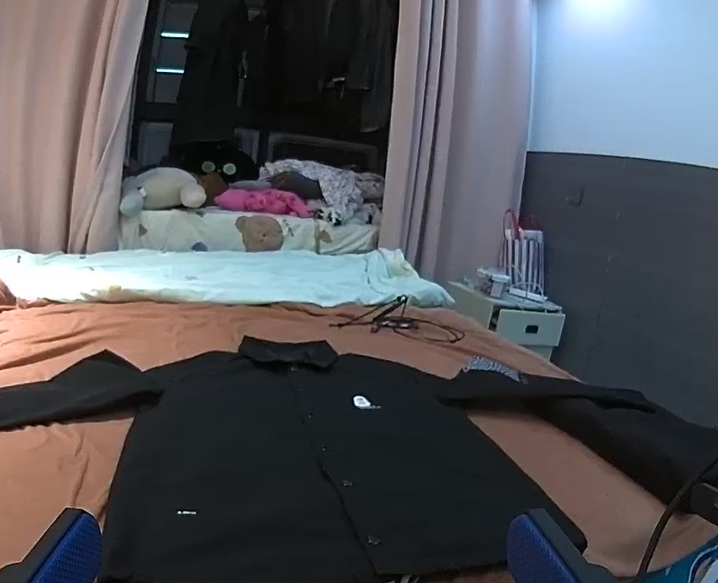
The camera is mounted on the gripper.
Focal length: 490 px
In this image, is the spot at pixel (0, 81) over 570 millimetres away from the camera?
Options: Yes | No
Yes
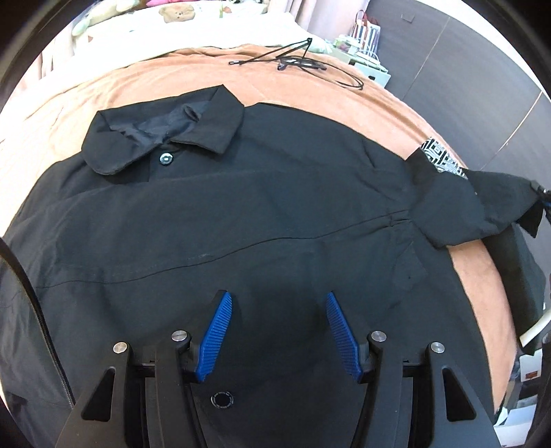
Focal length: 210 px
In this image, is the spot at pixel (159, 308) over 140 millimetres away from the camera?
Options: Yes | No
No
